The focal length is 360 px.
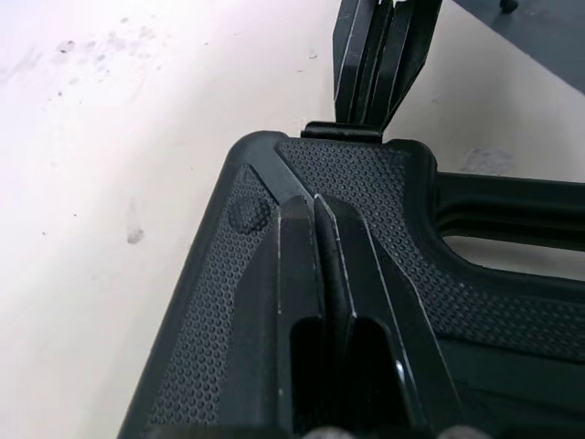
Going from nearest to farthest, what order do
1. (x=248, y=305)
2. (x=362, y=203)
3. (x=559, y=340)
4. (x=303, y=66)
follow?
1. (x=248, y=305)
2. (x=559, y=340)
3. (x=362, y=203)
4. (x=303, y=66)

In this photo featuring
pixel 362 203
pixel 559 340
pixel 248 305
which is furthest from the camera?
pixel 362 203

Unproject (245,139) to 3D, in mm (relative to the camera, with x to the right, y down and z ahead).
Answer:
(-17, -27, 128)

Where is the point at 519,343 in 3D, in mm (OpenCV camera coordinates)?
(53, 30, 83)

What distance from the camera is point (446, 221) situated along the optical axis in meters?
0.124

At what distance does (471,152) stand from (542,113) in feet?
0.153

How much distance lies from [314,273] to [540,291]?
0.210 feet

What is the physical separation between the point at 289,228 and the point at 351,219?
0.017 meters

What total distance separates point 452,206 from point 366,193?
0.035 m

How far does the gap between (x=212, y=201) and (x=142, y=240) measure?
0.255 feet

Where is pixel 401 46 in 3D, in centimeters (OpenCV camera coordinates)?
(3.9, -6.1, 12.8)

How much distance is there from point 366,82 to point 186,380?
114 mm

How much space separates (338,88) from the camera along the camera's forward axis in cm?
13.4

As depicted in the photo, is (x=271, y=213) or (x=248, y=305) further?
(x=271, y=213)

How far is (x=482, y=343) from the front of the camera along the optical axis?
8.3 centimetres

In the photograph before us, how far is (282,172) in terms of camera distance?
11.5cm

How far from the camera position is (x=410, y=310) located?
6.0 centimetres

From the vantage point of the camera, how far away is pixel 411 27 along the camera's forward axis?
0.419 feet

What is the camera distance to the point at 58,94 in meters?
0.275

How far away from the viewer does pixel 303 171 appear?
114mm

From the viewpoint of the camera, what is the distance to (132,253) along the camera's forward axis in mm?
175

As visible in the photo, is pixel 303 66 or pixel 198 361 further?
pixel 303 66

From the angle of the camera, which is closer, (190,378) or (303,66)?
(190,378)
